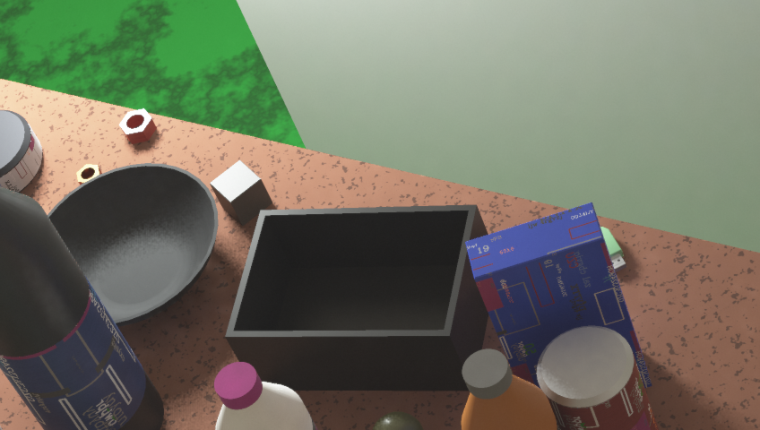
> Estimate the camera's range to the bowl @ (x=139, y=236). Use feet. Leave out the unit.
6.0
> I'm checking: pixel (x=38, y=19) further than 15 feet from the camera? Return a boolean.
False
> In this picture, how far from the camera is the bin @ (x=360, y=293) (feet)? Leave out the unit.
5.7
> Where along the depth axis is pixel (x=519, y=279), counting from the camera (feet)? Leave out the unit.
4.9
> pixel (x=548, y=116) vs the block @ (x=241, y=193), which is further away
pixel (x=548, y=116)
